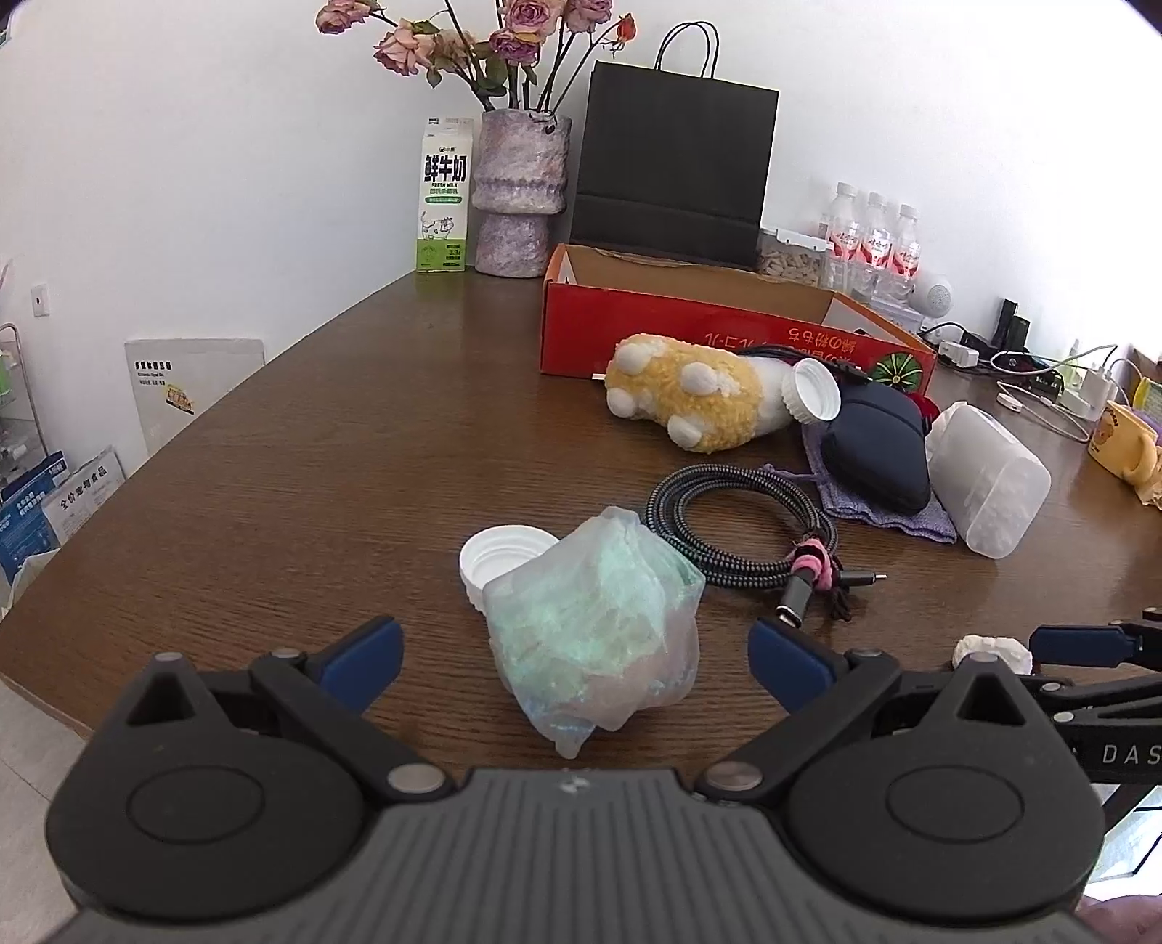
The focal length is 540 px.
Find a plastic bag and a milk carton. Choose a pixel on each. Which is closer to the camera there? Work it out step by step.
Plastic bag: at (590, 627), depth ≈ 13.2 cm
Milk carton: at (445, 175), depth ≈ 65.9 cm
Comparison: 13.2 < 65.9
Closer: plastic bag
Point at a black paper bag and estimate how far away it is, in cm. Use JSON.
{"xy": [675, 152], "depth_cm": 62.0}
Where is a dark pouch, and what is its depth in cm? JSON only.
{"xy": [873, 447], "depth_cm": 27.6}
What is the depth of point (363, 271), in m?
0.828
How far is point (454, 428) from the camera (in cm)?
32.0
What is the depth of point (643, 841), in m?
0.048
